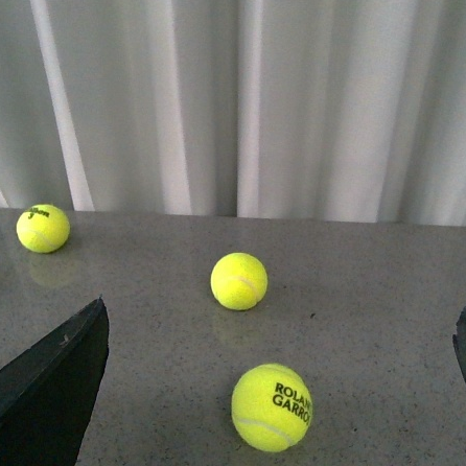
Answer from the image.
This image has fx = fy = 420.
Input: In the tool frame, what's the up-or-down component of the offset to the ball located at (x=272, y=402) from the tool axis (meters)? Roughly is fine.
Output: down by 0.21
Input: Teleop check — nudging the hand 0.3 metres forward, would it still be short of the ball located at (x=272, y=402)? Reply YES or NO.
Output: NO
